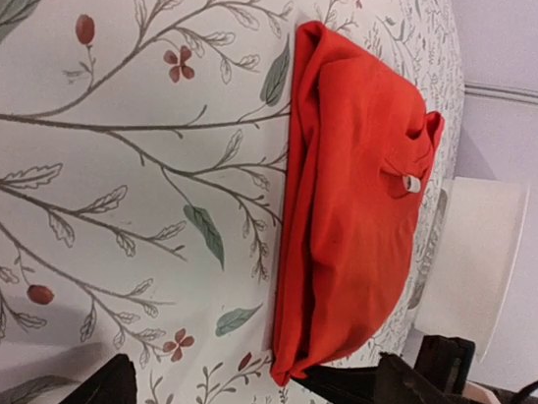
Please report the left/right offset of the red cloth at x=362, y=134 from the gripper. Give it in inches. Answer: 2.1 inches to the right, approximately.
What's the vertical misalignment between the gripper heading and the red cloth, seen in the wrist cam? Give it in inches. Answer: Move 2.0 inches up.
